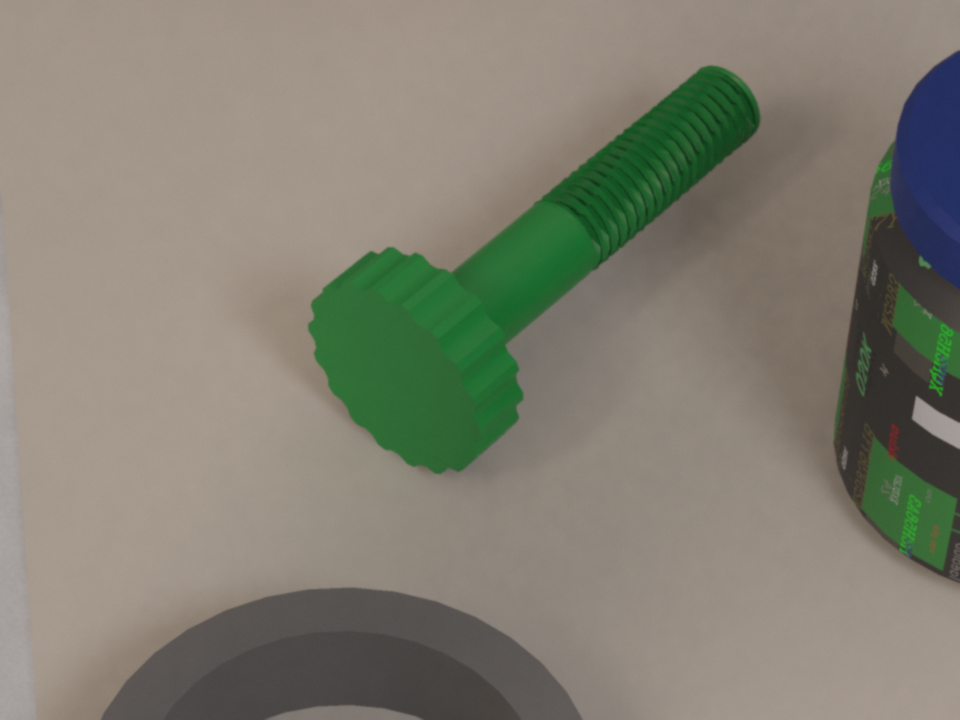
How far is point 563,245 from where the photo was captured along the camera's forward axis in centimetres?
70.9

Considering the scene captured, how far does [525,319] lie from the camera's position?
704 mm

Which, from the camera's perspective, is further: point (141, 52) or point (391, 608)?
point (141, 52)

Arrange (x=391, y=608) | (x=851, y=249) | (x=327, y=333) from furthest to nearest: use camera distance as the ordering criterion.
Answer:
(x=851, y=249) > (x=327, y=333) > (x=391, y=608)

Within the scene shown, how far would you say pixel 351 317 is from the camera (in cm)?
68.8

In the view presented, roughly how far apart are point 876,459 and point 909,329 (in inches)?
1.63

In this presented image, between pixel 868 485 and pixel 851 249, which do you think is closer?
pixel 868 485

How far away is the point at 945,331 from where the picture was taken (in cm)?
63.7

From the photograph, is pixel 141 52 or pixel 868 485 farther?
pixel 141 52

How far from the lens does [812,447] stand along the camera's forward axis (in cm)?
71.3

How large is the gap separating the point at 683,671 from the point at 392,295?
0.097 metres

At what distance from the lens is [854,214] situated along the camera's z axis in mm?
762

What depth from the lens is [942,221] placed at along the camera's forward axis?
0.628 meters

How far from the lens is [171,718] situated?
634 mm

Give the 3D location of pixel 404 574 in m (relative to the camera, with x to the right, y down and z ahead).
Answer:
(-0.016, 0.044, 0.687)

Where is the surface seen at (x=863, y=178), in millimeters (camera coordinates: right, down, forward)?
(89, -42, 771)

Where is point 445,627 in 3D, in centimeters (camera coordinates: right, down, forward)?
(-0.7, 5.2, 64.7)

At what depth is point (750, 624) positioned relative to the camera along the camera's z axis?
680 millimetres

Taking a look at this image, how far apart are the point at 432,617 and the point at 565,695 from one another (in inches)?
1.25

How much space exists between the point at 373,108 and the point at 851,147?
0.113 m

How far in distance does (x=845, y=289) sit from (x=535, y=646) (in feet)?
0.410

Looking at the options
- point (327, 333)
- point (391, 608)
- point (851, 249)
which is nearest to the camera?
point (391, 608)

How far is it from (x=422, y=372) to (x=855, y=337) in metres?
0.089
